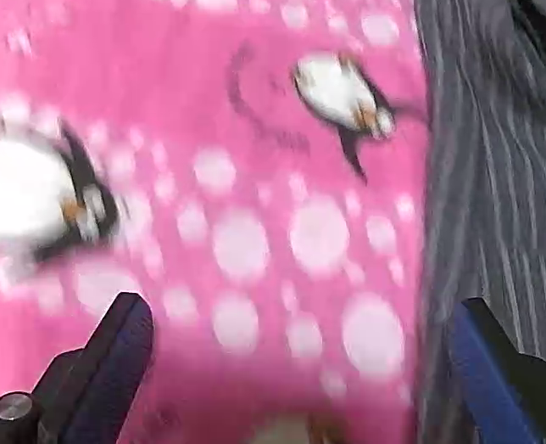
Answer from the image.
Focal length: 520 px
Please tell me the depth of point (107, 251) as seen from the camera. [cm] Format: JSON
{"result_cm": 13.8}
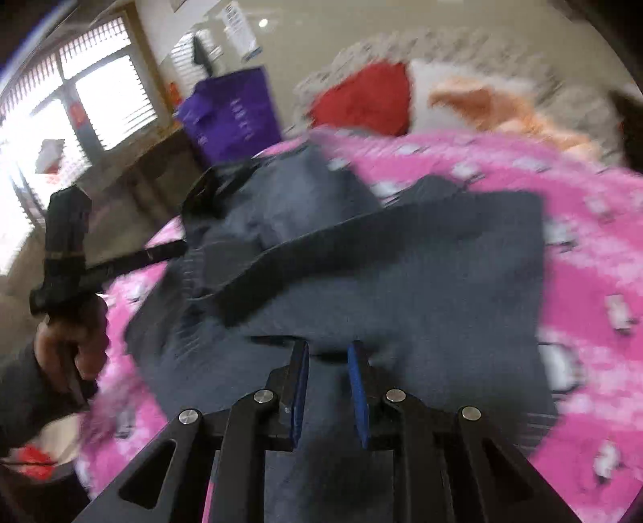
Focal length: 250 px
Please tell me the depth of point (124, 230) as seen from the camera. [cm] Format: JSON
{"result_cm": 189.3}
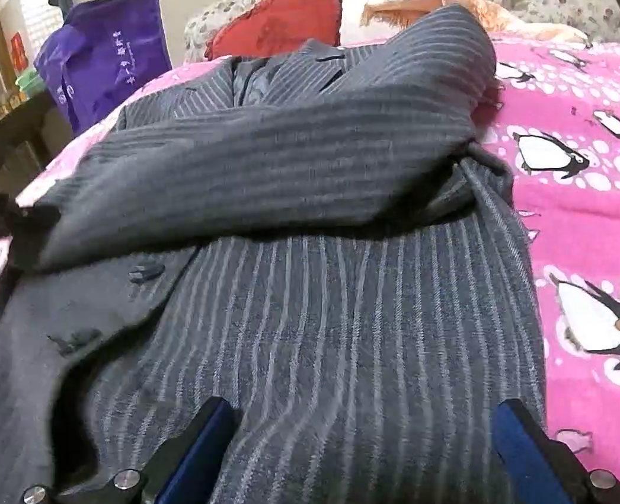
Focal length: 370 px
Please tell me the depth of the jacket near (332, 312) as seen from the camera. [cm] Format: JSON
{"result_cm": 14.8}
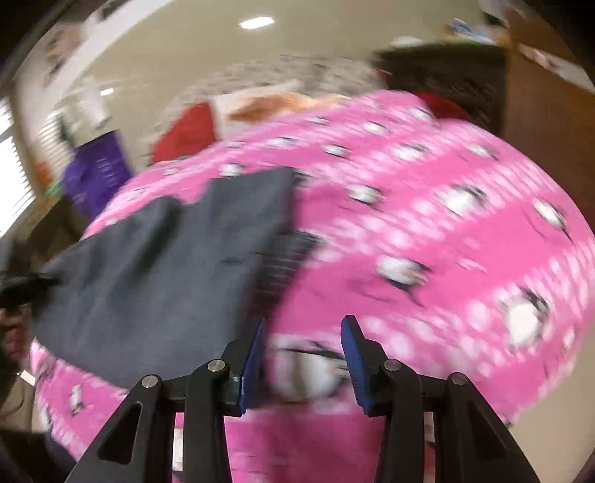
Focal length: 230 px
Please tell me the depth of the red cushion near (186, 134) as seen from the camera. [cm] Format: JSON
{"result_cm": 83.8}
